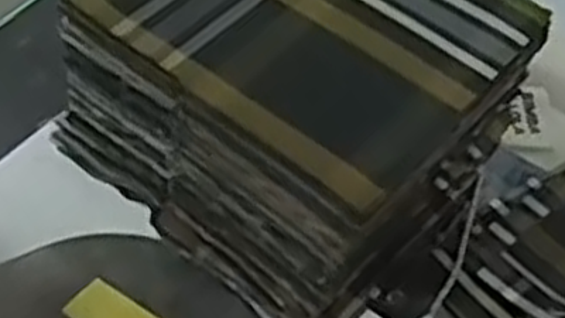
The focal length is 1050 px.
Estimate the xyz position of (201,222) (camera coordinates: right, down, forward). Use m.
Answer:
(-0.038, 0.030, 0.491)

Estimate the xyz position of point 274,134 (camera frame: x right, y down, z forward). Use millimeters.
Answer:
(-3, -9, 413)

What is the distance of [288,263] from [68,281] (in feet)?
0.403

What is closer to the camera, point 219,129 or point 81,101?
point 219,129

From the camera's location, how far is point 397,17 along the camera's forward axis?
1.525 feet

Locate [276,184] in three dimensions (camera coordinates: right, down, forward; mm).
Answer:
(-3, 10, 417)

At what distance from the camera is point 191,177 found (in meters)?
0.466

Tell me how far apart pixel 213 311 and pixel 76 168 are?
0.103 meters

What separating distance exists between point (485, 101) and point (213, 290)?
155 millimetres

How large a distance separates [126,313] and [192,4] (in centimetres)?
14.7

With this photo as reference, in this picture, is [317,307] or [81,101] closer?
[317,307]

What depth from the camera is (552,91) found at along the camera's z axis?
0.627 m

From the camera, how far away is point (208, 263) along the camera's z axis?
50.2 centimetres

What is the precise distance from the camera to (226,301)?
497 mm

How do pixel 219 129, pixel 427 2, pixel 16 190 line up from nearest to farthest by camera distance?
1. pixel 219 129
2. pixel 427 2
3. pixel 16 190

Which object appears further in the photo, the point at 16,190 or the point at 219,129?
the point at 16,190

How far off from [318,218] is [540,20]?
0.478 ft

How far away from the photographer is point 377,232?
45.1cm

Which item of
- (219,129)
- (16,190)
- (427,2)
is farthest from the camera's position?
(16,190)

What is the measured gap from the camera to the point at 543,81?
0.627 metres

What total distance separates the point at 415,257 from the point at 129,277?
0.459 ft

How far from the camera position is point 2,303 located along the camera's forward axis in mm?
500

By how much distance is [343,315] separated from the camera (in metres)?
0.493
